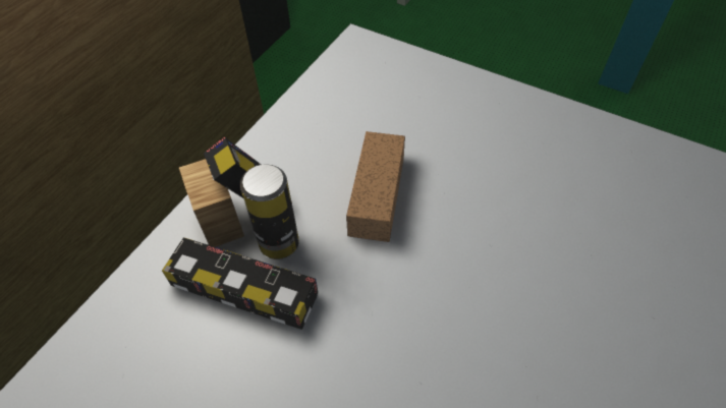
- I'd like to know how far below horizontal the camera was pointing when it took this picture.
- about 54°
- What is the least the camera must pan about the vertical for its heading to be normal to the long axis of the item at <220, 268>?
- about 20°
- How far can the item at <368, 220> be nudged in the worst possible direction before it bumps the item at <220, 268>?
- about 9.0 cm
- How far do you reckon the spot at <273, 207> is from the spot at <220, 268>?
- about 10.9 cm
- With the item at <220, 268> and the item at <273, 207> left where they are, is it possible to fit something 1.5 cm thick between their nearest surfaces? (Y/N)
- Y
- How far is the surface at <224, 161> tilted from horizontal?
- about 27°
